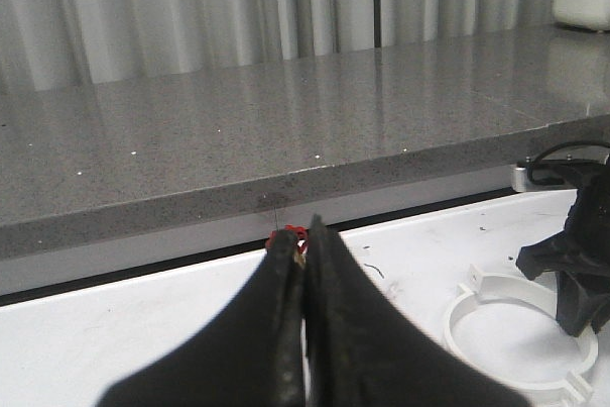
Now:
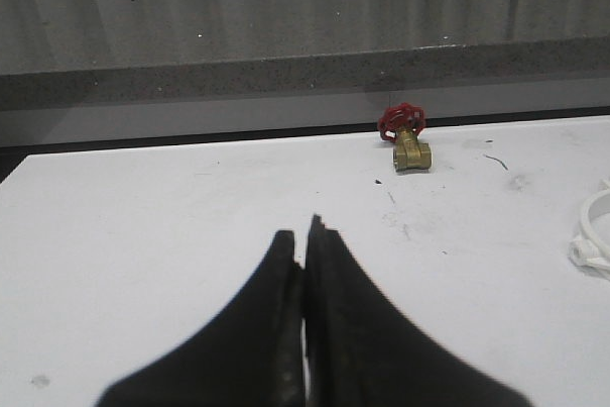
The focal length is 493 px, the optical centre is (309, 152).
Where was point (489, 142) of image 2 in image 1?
[366, 249]
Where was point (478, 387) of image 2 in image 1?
on the gripper
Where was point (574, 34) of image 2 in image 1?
[422, 145]
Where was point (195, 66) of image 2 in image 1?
[77, 214]
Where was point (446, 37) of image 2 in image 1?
[318, 156]
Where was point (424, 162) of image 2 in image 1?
hidden
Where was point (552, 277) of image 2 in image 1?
hidden
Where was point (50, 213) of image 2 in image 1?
out of view
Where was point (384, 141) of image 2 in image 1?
hidden
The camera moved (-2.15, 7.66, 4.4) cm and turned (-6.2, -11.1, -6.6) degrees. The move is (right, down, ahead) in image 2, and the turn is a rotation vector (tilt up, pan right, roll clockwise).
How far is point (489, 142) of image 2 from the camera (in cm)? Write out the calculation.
In image 1: (366, 249)
Lens distortion: small
With the camera's turn undone = (366, 249) rotated by (6.2, 11.1, 6.6) degrees = (455, 209)
Shift in y = 209 - 142 = 67 px
Pixels from centre = 209 - 152 = 57 px
Depth = (focal length * move down - pixels from centre * move ahead) / shift = (493 * 7.66 - 57 * 4.4) / 67 = (3776.38 - 250.8) / 67 = 3525.58 / 67 = 52.6 cm
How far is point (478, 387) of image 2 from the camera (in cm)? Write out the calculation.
In image 1: it moves with the camera, so can't triangulate
Depth by eye: about 6.0 cm
